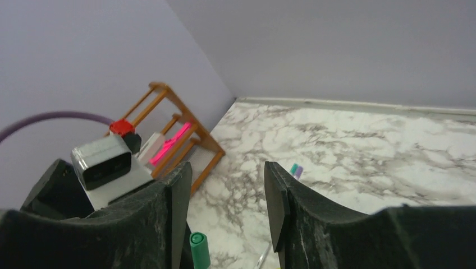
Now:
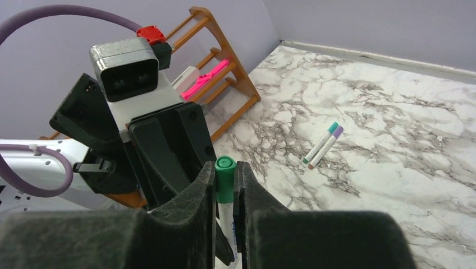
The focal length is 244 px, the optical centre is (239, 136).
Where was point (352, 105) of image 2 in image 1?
[306, 146]
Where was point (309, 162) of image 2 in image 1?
hidden
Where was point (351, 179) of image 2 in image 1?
hidden
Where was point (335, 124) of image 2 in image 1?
[295, 164]
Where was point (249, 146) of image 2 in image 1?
[222, 199]
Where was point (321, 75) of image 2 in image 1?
[275, 123]
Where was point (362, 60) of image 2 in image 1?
[306, 106]
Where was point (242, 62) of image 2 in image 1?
[202, 122]
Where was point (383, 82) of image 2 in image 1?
[326, 122]
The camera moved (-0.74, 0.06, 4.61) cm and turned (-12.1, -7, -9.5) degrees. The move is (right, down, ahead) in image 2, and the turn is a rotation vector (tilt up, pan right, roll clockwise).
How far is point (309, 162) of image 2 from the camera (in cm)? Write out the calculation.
Same point in image 1: hidden, so can't triangulate
Depth ≈ 54.6 cm
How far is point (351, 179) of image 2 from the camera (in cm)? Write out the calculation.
Same point in image 1: hidden, so can't triangulate
Depth ≈ 48.0 cm
